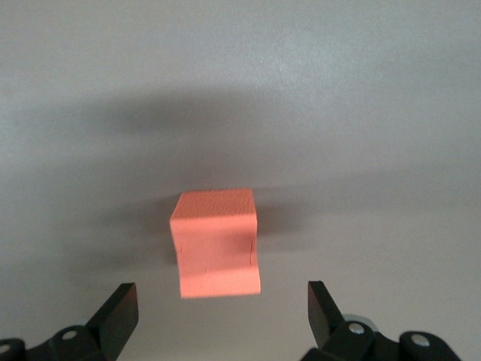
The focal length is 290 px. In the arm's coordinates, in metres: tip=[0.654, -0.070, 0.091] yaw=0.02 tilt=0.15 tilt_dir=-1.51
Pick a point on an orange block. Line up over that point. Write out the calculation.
Orange block: pixel (216, 243)
Where the gripper would land: (226, 248)
Offset right in the picture ≈ -0.006 m
Offset up in the picture ≈ 0.004 m
Picture right, in the arm's axes = (cos(yaw), sin(yaw)) = (cos(0.02), sin(0.02)) = (1.000, 0.020)
Picture up, in the arm's axes = (-sin(yaw), cos(yaw)) = (-0.020, 1.000)
Move = offset right × picture right + offset up × picture up = -0.006 × (1.000, 0.020) + 0.004 × (-0.020, 1.000) = (-0.006, 0.004) m
New position = tip + move = (0.654, -0.070) + (-0.006, 0.004) = (0.648, -0.066) m
Distance to move = √((-0.006)² + 0.004²) = 0.007 m
Lined up before moving (within 0.02 m)? 0.007 < 0.02, so yes
